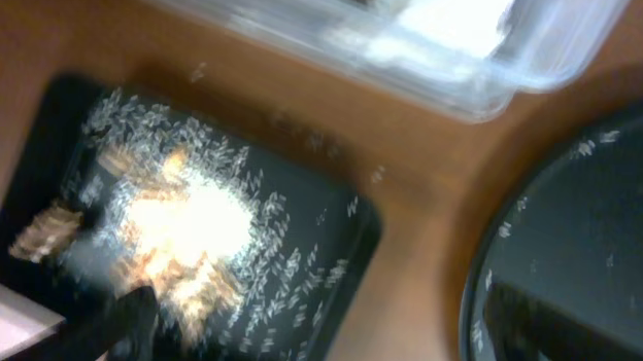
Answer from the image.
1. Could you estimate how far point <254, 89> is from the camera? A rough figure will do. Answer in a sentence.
Judging by eye, point <254, 89> is 28 centimeters from the camera.
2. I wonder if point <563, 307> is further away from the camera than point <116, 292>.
no
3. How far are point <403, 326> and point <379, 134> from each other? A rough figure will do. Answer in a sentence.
Point <403, 326> and point <379, 134> are 15 centimeters apart.
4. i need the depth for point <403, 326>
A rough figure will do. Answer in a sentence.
The camera sees point <403, 326> at a depth of 27 centimeters.
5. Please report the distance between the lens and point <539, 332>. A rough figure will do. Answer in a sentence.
The camera depth at point <539, 332> is 7 centimeters.
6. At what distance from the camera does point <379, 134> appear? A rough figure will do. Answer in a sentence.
The camera is separated from point <379, 134> by 27 centimeters.
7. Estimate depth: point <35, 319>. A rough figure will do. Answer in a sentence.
From the lens, point <35, 319> is about 27 centimeters away.
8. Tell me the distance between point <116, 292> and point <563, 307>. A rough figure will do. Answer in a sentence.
A straight line from point <116, 292> to point <563, 307> would be 36 centimeters long.
